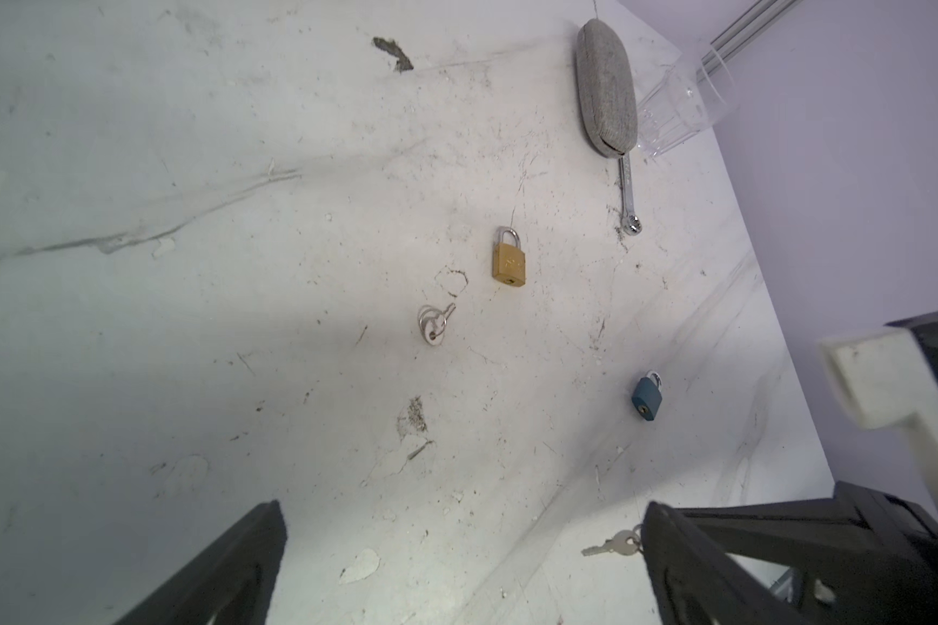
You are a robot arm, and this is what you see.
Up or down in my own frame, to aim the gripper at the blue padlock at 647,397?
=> It's down in the gripper's frame.
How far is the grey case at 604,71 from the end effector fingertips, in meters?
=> About 0.428m from the grey case at 604,71.
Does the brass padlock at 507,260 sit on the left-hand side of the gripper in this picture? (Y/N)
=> N
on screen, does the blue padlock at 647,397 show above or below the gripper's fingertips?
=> In the picture, the blue padlock at 647,397 is above the gripper's fingertips.
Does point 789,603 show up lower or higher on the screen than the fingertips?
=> Point 789,603 is lower in the photo.
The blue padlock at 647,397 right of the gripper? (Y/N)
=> Y
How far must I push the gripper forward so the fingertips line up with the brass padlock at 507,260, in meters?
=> Something like 0.190m.
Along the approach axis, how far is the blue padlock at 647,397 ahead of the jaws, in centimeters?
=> Around 18.1cm to go.
